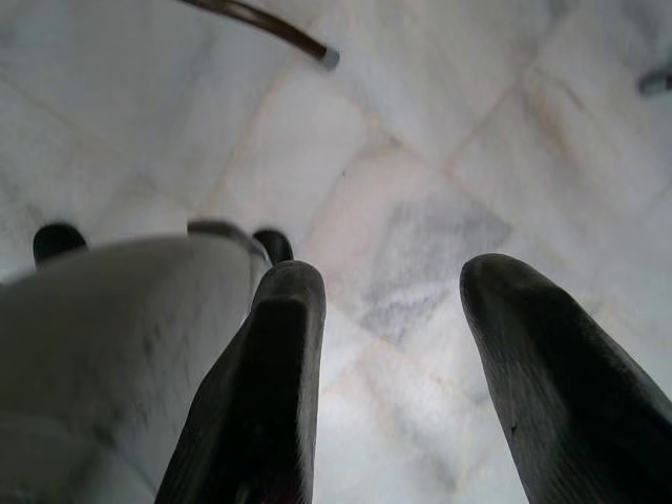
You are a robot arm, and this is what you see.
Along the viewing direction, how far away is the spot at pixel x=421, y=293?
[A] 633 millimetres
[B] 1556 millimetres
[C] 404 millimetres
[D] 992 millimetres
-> A
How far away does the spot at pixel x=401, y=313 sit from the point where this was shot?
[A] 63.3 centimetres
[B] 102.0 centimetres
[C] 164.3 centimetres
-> A
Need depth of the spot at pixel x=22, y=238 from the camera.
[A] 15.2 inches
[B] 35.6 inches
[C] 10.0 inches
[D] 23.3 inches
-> D
